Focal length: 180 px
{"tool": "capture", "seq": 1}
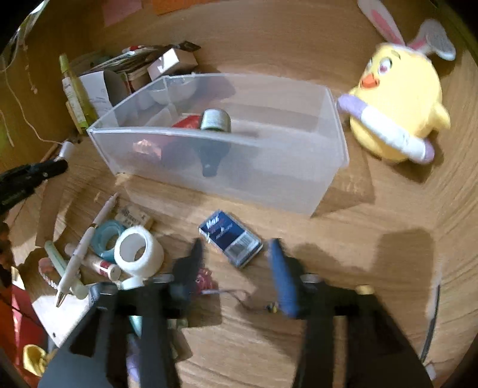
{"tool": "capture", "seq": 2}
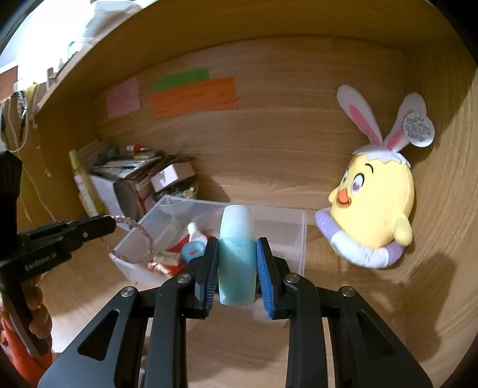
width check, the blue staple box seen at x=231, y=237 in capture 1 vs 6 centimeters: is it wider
No
